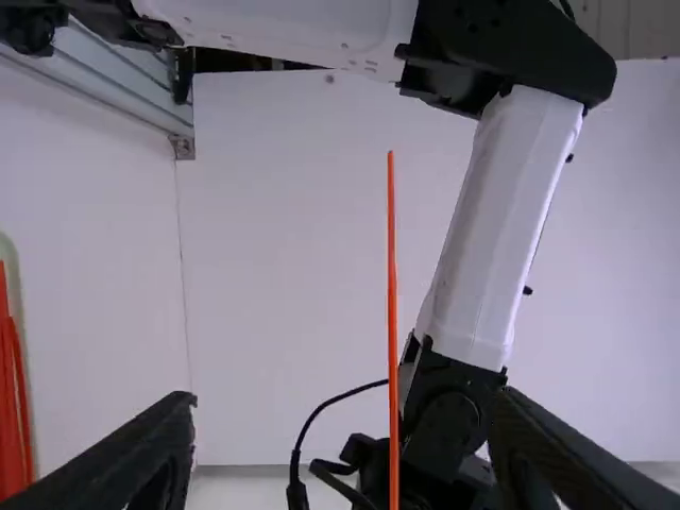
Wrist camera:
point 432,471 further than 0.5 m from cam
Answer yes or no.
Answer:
no
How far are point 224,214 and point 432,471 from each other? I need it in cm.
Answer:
63.4 cm
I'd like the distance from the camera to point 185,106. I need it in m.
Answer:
0.734 m
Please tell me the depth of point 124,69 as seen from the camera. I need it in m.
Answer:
0.539 m
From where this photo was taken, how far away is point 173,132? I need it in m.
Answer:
0.710 m
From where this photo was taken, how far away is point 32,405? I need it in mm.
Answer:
417 mm
